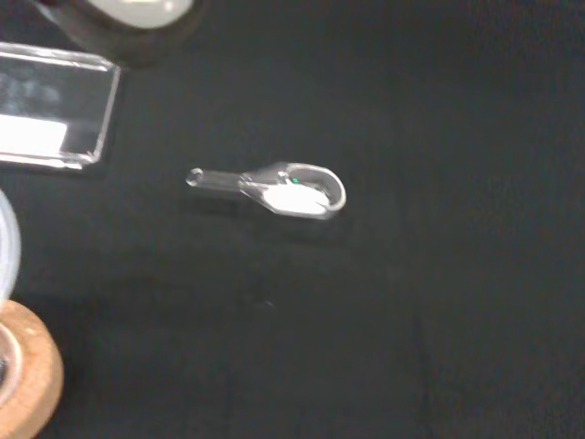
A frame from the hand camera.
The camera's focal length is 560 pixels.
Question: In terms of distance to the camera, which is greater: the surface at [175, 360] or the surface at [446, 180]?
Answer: the surface at [446, 180]

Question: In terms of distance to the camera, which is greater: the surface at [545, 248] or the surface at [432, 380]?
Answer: the surface at [545, 248]

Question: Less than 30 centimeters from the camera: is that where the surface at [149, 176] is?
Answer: no

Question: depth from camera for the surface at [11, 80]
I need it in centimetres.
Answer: 39.8 centimeters

